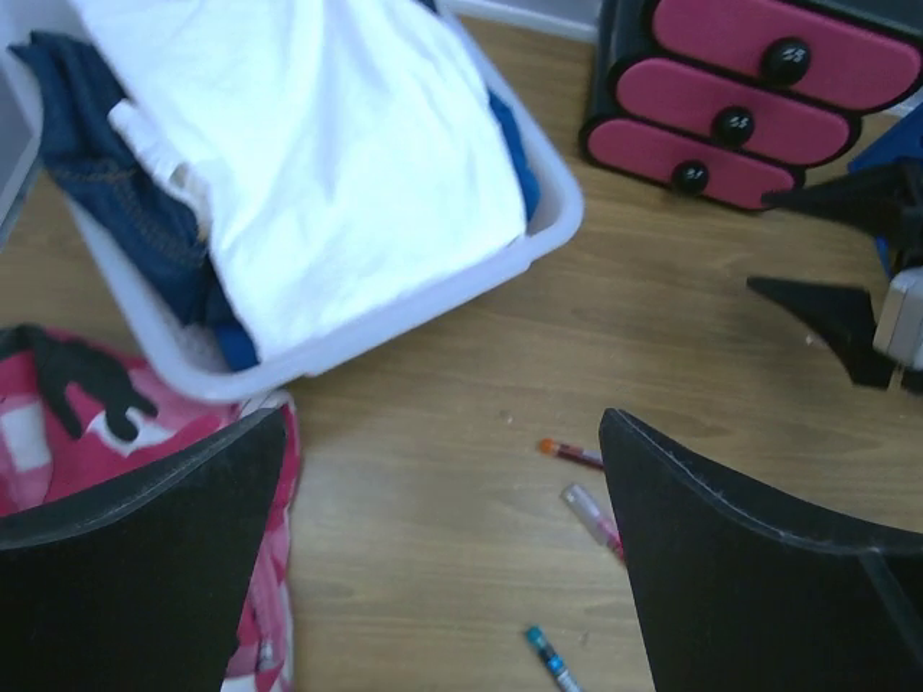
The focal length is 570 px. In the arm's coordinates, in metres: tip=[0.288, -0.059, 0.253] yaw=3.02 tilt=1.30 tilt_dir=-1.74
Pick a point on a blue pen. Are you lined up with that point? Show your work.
Blue pen: at (550, 656)
Spot straight below the gripper: (389, 529)
Offset right in the image ~ 0.102 m
Offset up in the image ~ -0.074 m
Image right, in the arm's axes = (cos(yaw), sin(yaw)) = (cos(3.02), sin(3.02)) = (-0.993, 0.121)
Image up, in the arm's axes = (-sin(yaw), cos(yaw)) = (-0.121, -0.993)
Move = offset right * image right + offset up * image up = 0.102 * (-0.993, 0.121) + (-0.074) * (-0.121, -0.993) = (-0.092, 0.086) m
Goal = tip + move = (0.288, -0.059) + (-0.092, 0.086) = (0.196, 0.027) m
Distance to move = sqrt((-0.092)**2 + 0.086**2) = 0.126 m
Lined up (within 0.02 m)? 0.126 >= 0.02, so no
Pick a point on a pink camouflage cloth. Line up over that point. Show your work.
Pink camouflage cloth: at (52, 414)
Spot straight below the gripper: (389, 529)
Offset right in the image ~ -0.175 m
Offset up in the image ~ 0.041 m
Image right, in the arm's axes = (cos(yaw), sin(yaw)) = (cos(3.02), sin(3.02)) = (-0.993, 0.121)
Image up, in the arm's axes = (-sin(yaw), cos(yaw)) = (-0.121, -0.993)
Move = offset right * image right + offset up * image up = -0.175 * (-0.993, 0.121) + 0.041 * (-0.121, -0.993) = (0.169, -0.062) m
Goal = tip + move = (0.288, -0.059) + (0.169, -0.062) = (0.457, -0.121) m
Distance to move = sqrt(0.169**2 + (-0.062)**2) = 0.180 m
Lined up already (within 0.02 m)? 0.180 >= 0.02, so no
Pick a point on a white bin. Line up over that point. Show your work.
White bin: at (183, 353)
Spot straight below the gripper: (389, 529)
Offset right in the image ~ -0.115 m
Offset up in the image ~ 0.072 m
Image right, in the arm's axes = (cos(yaw), sin(yaw)) = (cos(3.02), sin(3.02)) = (-0.993, 0.121)
Image up, in the arm's axes = (-sin(yaw), cos(yaw)) = (-0.121, -0.993)
Move = offset right * image right + offset up * image up = -0.115 * (-0.993, 0.121) + 0.072 * (-0.121, -0.993) = (0.105, -0.085) m
Goal = tip + move = (0.288, -0.059) + (0.105, -0.085) = (0.393, -0.144) m
Distance to move = sqrt(0.105**2 + (-0.085)**2) = 0.135 m
Lined up already (within 0.02 m)? 0.135 >= 0.02, so no
